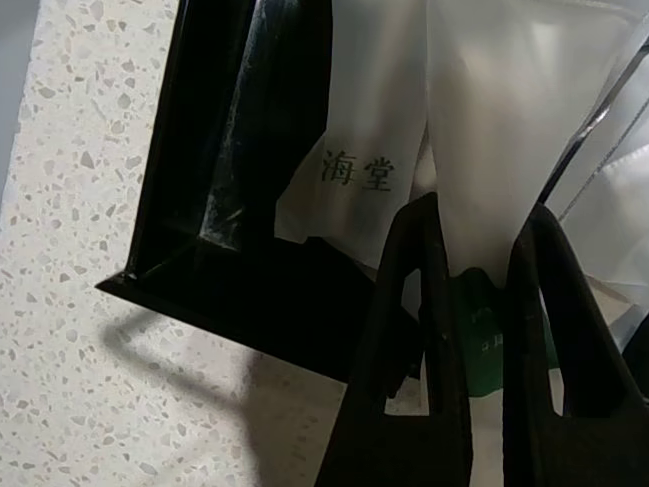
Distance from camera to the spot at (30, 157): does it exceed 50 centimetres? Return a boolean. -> False
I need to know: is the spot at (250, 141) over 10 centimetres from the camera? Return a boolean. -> True
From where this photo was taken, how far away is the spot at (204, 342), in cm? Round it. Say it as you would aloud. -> Twenty-four centimetres.
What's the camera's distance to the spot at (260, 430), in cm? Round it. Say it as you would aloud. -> Twenty-four centimetres.
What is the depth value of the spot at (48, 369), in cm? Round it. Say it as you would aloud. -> Twenty-five centimetres.
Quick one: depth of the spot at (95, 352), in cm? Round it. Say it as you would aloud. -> Twenty-five centimetres.
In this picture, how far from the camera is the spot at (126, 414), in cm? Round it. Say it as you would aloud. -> Twenty-five centimetres.
